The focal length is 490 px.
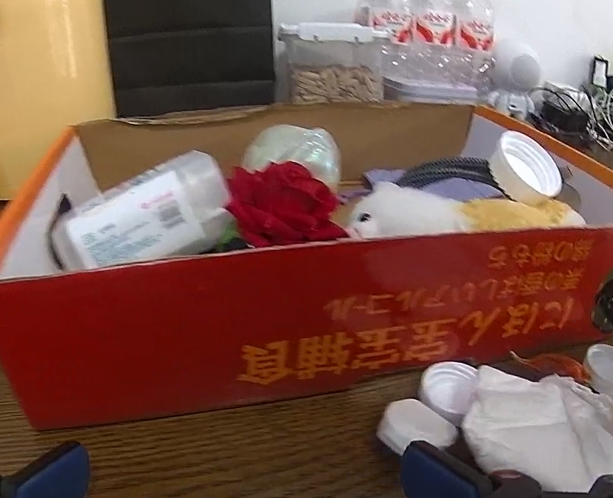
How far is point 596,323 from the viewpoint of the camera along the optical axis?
0.708 ft

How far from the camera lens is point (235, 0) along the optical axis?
0.469 metres

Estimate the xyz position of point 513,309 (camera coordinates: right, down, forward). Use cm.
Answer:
(8.6, 2.2, 19.1)

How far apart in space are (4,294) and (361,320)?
11.9cm

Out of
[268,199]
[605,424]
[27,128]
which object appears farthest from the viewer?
[27,128]

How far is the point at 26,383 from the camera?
0.148m

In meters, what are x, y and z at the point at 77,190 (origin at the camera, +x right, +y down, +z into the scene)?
(-0.142, -0.041, 0.285)

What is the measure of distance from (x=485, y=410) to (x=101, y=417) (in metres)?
0.142

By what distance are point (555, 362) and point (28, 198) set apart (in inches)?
9.86

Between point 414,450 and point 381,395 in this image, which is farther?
point 381,395

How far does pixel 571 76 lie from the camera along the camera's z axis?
70.6cm

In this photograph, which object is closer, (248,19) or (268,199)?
(268,199)

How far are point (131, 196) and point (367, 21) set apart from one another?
48.6 cm

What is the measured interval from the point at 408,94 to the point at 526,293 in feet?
1.323

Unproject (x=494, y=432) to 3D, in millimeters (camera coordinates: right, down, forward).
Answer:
(66, 59, 151)

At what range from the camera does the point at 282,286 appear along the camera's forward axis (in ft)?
0.507

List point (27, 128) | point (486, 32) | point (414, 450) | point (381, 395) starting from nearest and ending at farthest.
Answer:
point (414, 450), point (381, 395), point (27, 128), point (486, 32)

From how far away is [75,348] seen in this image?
0.146 metres

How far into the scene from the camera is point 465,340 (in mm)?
193

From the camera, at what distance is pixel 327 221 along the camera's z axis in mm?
221

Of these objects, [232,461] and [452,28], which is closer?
[232,461]

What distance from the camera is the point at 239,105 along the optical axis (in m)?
0.521

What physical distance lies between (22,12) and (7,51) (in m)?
0.034
